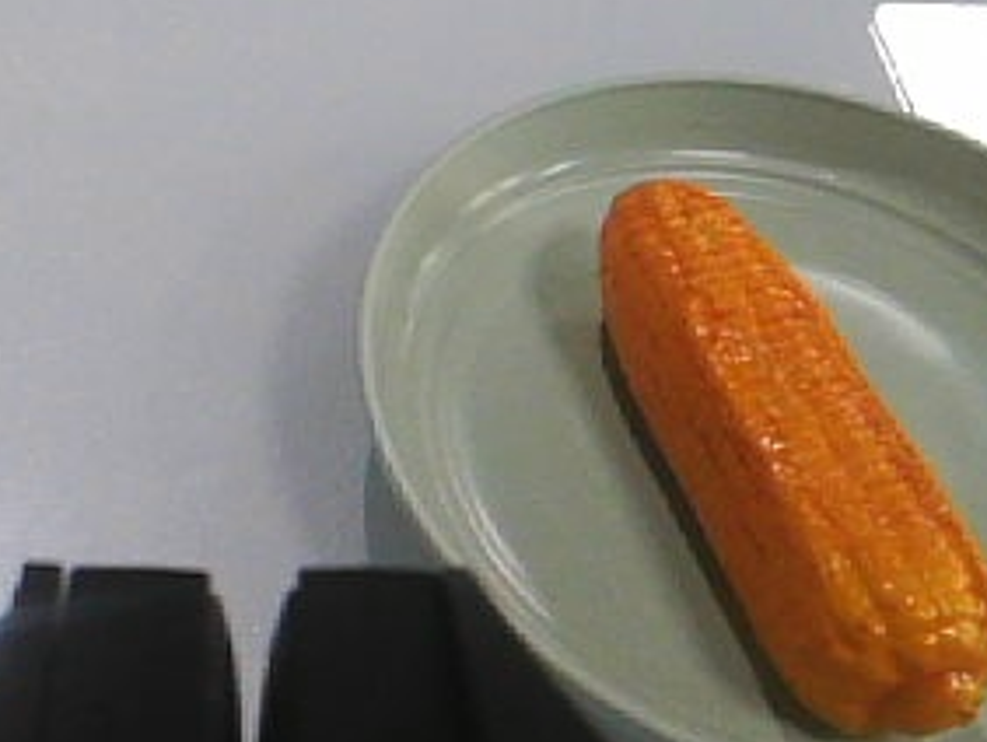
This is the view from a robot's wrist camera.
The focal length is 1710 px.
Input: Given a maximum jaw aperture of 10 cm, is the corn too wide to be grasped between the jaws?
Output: No.
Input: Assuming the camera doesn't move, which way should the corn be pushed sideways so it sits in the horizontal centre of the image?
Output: Left.
